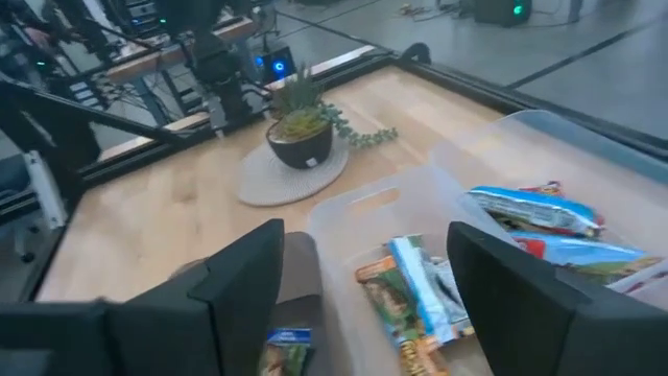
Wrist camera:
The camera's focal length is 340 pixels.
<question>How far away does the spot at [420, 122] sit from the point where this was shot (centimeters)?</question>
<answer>56.2 centimeters.</answer>
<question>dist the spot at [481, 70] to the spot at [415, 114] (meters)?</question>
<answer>Estimated: 2.475 meters.</answer>
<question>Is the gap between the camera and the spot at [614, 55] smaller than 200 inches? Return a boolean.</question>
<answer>True</answer>
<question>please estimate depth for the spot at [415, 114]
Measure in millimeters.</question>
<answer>Depth: 587 millimeters.</answer>
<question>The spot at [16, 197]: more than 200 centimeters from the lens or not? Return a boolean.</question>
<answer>False</answer>
